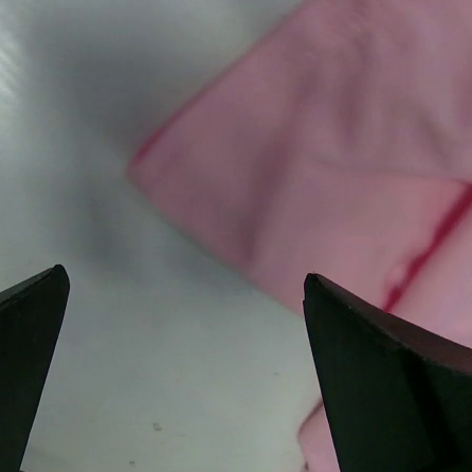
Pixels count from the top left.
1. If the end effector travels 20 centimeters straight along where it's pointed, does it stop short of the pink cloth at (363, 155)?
no
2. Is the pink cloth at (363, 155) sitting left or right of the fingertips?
right
